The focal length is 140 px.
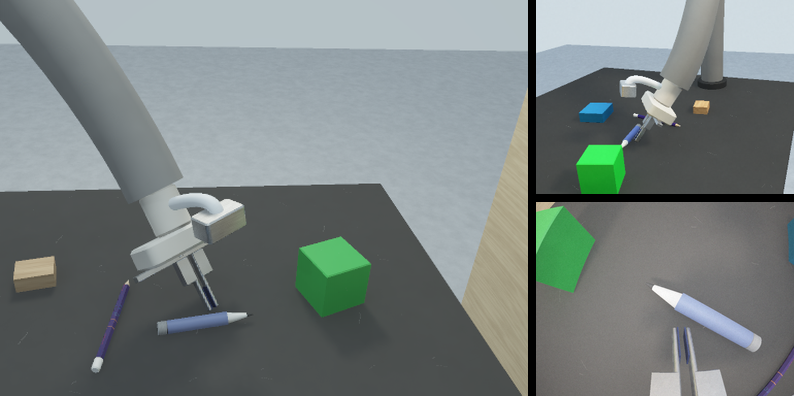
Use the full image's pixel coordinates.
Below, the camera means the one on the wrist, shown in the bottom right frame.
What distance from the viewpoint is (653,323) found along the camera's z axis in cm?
10.6

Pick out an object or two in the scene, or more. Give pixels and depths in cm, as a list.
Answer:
- marker (709,318): 9.0 cm
- cube (557,248): 7.9 cm
- pencil (780,371): 8.5 cm

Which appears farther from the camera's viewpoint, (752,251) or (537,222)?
(752,251)

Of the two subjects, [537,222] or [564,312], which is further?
[564,312]

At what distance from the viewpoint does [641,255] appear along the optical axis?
4.54 inches

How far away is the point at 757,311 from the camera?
0.101 meters

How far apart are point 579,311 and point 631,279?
58mm

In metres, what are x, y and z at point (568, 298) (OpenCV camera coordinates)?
(-0.096, -0.001, 0.115)

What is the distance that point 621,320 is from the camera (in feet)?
0.354

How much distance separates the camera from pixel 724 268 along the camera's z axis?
0.109m

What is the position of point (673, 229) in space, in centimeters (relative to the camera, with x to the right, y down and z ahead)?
(0.8, -6.5, 11.8)

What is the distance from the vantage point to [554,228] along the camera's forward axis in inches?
2.71

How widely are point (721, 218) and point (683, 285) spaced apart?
0.083 metres

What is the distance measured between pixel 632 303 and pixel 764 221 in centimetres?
16.9

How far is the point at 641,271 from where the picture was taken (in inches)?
4.45

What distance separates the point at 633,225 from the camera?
0.398 feet

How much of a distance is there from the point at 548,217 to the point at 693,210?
13.1 cm
